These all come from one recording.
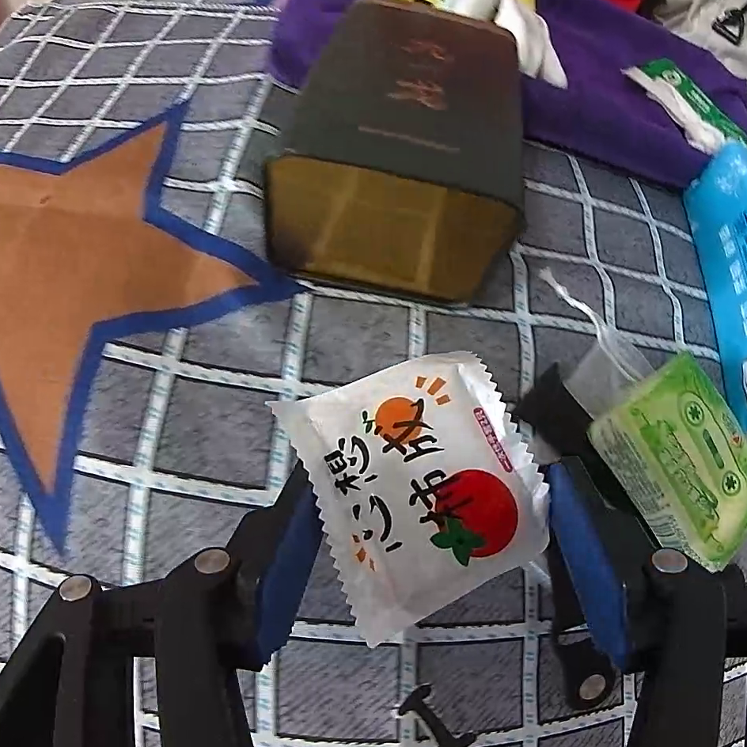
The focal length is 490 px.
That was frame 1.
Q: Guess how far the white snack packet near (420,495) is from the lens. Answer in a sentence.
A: Along the camera's viewing axis, the white snack packet near (420,495) is 111 mm out.
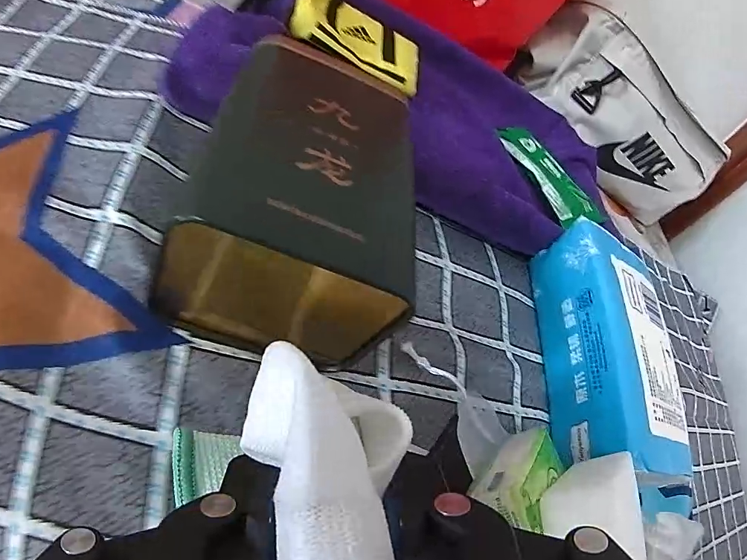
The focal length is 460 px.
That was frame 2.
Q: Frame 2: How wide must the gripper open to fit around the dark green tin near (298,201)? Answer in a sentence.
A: The physical width of the dark green tin near (298,201) comes out to 75 mm.
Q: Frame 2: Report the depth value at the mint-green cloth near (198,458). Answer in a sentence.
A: In camera coordinates, the mint-green cloth near (198,458) has a depth of 139 mm.
